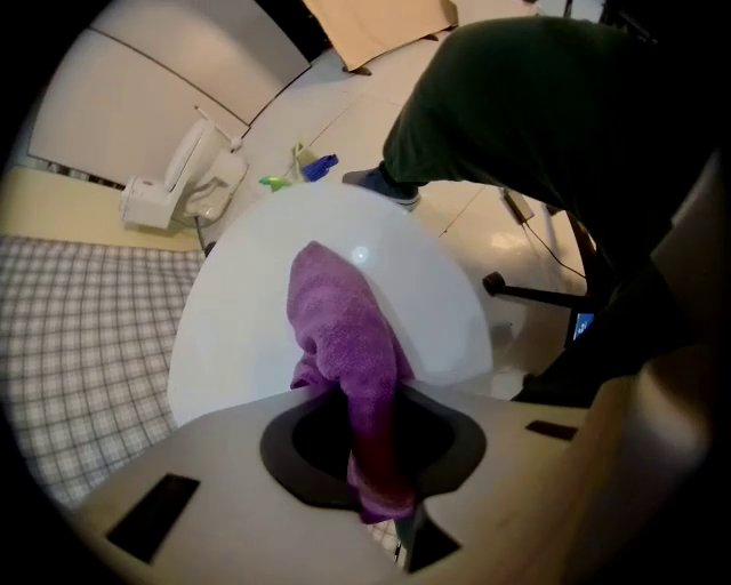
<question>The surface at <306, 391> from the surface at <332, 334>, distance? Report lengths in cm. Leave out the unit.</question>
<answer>3.4</answer>
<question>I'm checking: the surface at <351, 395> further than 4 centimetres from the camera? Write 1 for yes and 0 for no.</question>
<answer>1</answer>
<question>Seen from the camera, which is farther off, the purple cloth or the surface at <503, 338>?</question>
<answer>surface at <503, 338></answer>
